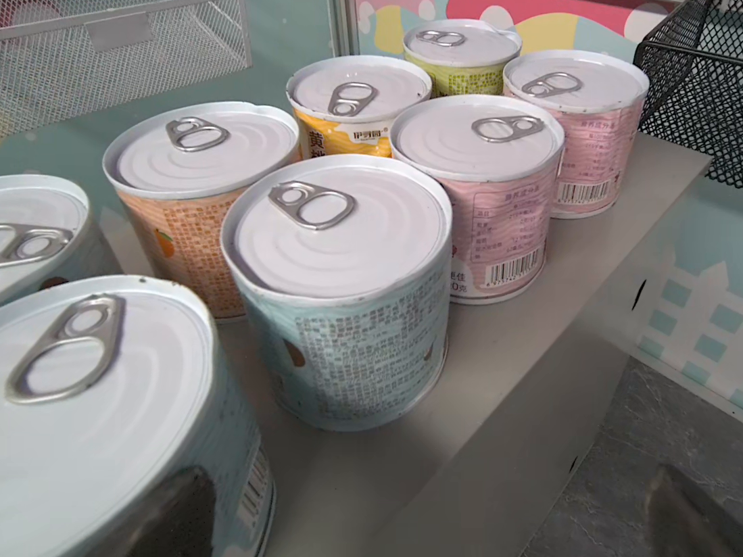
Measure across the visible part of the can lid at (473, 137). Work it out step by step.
True span ~ 7.4 cm
Edge pixels: (391, 133), (564, 142)
Span in the image = sqrt((564 - 391)**2 + (142 - 133)**2) = 173 px
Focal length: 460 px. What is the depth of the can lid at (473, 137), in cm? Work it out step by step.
Distance from the camera = focal length * true span / span in the image = 460 * 7.4 / 173 = 19.7 cm
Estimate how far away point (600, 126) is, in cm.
22.1
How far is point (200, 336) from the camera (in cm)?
11.4
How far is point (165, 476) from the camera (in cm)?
9.0
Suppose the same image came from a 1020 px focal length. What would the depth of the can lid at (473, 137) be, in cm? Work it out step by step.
Distance from the camera = focal length * true span / span in the image = 1020 * 7.4 / 173 = 43.6 cm
